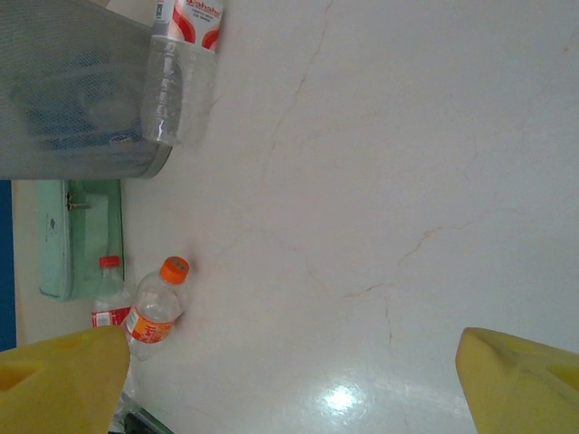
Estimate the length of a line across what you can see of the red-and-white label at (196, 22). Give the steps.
Physical size ≈ 6.4 cm
Endpoints: (156, 16), (219, 26)
Apparent size = sqrt((219 - 156)^2 + (26 - 16)^2) = 64 px
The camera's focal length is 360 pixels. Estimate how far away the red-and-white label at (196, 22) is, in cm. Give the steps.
Depth = focal length * physical size / apparent size = 360 * 6.4 / 64 = 36.0 cm
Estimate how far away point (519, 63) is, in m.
0.188
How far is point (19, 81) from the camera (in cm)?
36.2
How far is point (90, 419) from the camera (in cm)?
7.8
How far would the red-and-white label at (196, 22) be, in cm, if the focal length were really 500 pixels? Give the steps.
Depth = focal length * physical size / apparent size = 500 * 6.4 / 64 = 50.0 cm
